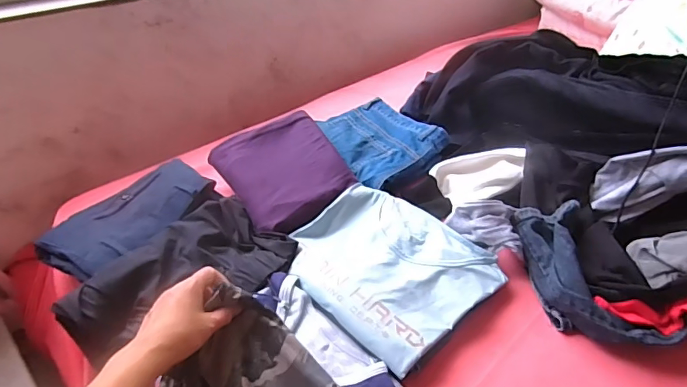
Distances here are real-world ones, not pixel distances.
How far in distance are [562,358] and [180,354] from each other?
0.486m

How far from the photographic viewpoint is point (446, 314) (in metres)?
0.630

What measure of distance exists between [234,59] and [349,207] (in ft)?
1.784

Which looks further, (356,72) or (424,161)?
(356,72)

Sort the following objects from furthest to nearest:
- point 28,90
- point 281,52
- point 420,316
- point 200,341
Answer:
point 281,52
point 28,90
point 420,316
point 200,341

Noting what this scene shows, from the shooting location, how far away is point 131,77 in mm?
967

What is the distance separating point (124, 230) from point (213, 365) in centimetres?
30.2

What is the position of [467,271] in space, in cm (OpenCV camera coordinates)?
(18.3, 11.4, 67.7)

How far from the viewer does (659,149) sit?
0.724 metres

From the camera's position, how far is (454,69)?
3.297ft

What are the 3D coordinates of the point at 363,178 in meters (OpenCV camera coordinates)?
(0.036, -0.026, 0.819)

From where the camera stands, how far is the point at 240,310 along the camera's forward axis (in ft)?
1.800

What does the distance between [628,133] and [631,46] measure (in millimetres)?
389

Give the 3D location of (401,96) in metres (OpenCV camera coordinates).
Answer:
(0.152, -0.252, 1.206)

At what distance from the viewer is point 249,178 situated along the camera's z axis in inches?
30.32

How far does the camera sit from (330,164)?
2.600ft

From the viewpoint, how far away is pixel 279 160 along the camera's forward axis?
0.785 m

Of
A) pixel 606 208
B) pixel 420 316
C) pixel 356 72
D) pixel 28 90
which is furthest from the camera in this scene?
pixel 356 72

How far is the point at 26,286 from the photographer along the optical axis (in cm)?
86.5

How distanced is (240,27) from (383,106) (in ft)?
1.253

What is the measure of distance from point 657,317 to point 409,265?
1.131ft

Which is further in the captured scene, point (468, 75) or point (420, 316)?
point (468, 75)

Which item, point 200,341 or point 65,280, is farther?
point 65,280
